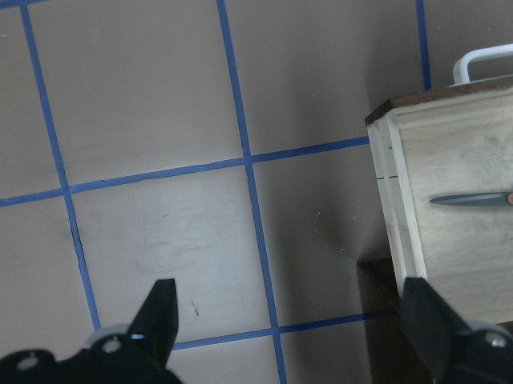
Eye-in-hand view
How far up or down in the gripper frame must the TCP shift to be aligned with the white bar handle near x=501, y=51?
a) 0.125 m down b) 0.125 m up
b) 0.125 m up
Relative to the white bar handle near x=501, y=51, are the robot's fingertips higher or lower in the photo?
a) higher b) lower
b) lower
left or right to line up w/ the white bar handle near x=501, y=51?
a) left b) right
b) right
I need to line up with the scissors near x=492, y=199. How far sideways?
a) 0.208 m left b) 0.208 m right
b) 0.208 m right
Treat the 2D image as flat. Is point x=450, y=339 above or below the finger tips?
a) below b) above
a) below
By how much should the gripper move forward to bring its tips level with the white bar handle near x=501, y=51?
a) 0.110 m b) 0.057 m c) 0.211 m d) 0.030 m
c) 0.211 m
